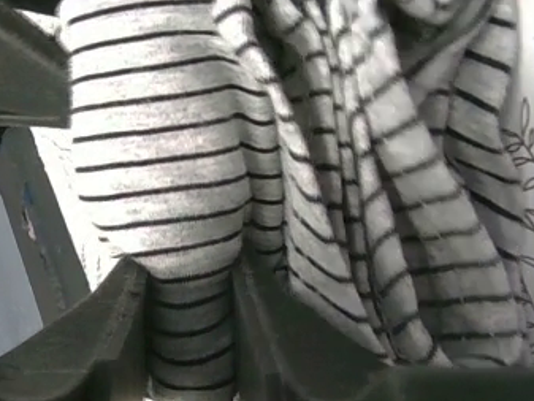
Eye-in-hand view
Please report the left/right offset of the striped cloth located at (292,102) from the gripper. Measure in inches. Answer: right 0.7
